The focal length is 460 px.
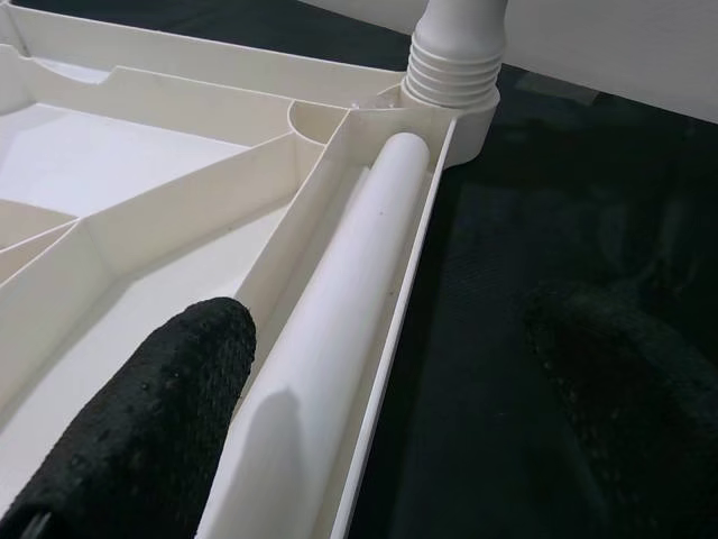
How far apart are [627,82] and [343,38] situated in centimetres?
25.1

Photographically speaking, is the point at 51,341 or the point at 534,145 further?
the point at 534,145

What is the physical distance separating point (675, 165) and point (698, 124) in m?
0.07

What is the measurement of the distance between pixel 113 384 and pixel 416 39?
0.723ft

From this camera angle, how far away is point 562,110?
12.53 inches

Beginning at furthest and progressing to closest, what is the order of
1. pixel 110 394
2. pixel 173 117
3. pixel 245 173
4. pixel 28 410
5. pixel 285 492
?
pixel 173 117, pixel 245 173, pixel 28 410, pixel 285 492, pixel 110 394

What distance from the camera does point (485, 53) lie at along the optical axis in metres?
0.22

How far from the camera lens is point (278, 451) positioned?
11.4 centimetres

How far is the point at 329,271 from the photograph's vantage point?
163 millimetres

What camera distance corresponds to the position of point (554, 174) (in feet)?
0.86

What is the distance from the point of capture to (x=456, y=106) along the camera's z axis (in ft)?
0.77

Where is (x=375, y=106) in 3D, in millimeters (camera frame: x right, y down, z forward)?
(9, -89, 243)

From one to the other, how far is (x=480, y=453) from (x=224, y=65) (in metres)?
0.26

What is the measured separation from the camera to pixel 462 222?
229mm

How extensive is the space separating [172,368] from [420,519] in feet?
0.33

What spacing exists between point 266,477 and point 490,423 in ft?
0.27

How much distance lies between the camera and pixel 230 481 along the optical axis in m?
0.11

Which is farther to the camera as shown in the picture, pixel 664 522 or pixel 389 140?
pixel 389 140

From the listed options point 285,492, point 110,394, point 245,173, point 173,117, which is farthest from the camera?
point 173,117

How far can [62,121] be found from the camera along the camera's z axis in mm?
266

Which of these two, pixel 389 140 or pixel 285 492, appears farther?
pixel 389 140

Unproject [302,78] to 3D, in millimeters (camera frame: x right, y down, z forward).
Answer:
(-35, -118, 276)

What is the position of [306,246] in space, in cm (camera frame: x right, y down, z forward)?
(-2.4, -1.1, 20.7)
